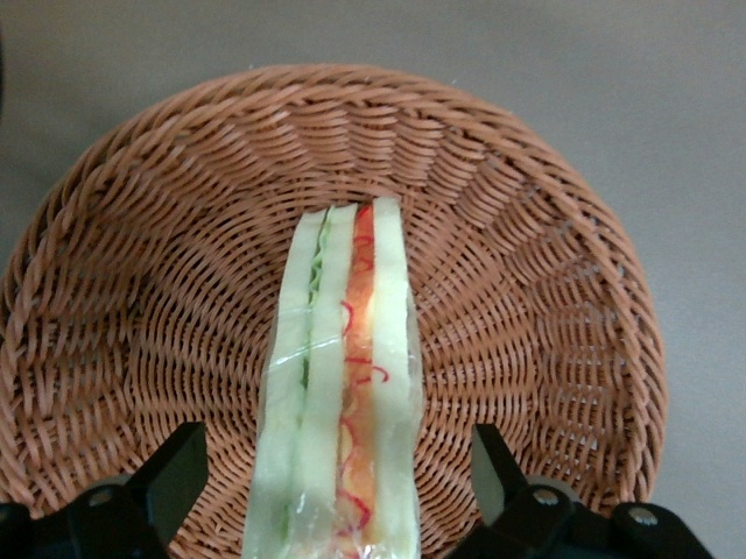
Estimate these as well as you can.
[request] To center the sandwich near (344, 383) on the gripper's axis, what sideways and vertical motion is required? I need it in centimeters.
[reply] right 0; up 2
